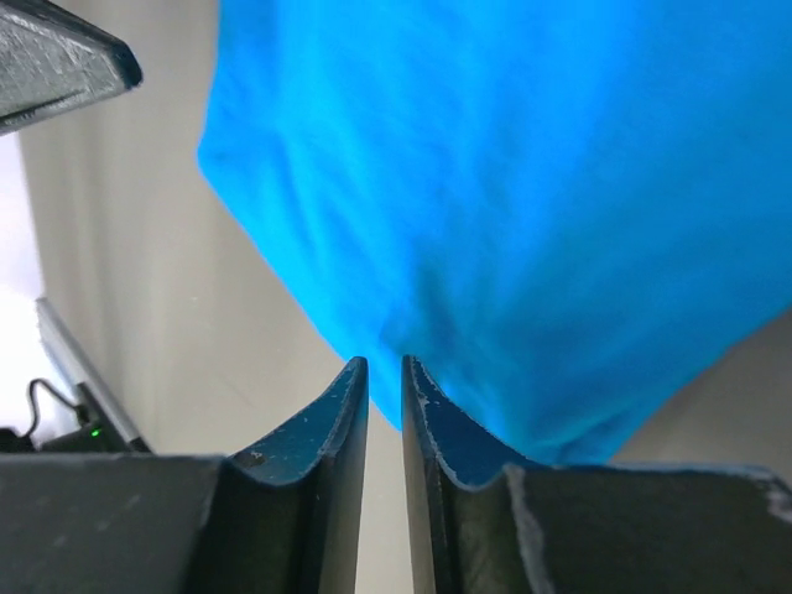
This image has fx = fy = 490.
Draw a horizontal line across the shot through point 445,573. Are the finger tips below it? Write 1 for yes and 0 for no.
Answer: 0
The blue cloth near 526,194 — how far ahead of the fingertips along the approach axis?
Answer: About 2.8 cm
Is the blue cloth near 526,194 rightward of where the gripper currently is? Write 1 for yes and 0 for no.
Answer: 1
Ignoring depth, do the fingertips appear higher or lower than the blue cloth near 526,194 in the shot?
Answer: Lower
